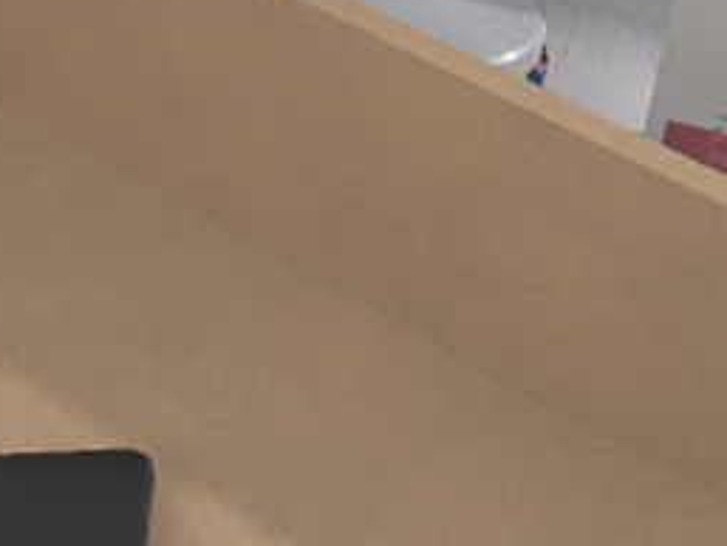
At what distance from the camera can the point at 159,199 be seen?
94.4 cm

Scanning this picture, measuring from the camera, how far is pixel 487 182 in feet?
2.756

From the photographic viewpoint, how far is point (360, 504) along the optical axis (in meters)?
0.829

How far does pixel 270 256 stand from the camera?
0.925m

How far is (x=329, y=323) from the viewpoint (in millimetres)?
898
